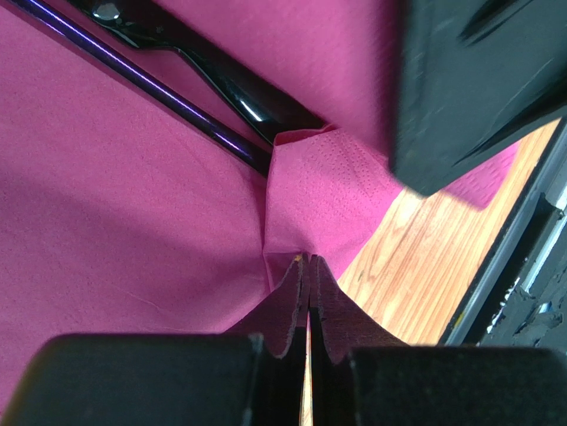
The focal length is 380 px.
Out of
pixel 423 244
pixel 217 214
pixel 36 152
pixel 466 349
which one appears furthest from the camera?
pixel 423 244

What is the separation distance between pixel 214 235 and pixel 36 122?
6.0 centimetres

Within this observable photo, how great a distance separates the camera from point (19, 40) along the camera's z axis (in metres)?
0.098

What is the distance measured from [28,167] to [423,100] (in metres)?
0.101

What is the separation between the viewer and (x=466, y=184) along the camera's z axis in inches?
3.51

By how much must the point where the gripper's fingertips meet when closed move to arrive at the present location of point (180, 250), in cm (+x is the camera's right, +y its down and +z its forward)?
(-4.5, -0.8, -1.8)

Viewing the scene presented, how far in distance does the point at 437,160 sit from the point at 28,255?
112 mm

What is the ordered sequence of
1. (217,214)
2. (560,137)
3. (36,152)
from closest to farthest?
(36,152) → (217,214) → (560,137)

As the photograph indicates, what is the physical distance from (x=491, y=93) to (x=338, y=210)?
85 millimetres

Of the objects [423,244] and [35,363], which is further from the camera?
[423,244]

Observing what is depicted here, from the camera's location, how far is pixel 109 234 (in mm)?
120

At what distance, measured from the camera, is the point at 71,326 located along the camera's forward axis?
123mm

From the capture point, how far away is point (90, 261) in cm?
12.0

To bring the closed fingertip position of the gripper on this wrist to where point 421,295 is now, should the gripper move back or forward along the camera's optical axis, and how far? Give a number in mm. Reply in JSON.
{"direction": "forward", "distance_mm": 46}

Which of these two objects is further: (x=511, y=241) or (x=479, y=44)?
(x=511, y=241)

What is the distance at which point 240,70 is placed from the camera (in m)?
0.122

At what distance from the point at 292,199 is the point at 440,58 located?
0.081m

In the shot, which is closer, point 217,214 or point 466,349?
point 466,349

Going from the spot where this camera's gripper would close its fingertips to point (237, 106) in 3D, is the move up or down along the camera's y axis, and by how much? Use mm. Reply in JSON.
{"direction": "up", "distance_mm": 54}

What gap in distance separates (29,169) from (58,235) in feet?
0.065

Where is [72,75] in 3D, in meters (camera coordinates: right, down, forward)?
(-0.055, -0.036, 0.104)

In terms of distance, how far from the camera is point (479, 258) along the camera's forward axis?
0.685ft

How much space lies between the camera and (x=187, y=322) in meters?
0.140

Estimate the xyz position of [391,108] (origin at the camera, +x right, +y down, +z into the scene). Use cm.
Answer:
(2.2, -2.1, 7.5)

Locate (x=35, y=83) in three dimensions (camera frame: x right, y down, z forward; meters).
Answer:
(-0.063, -0.033, 0.102)

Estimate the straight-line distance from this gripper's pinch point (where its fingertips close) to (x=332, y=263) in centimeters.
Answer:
1.3

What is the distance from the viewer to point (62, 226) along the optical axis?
114 mm
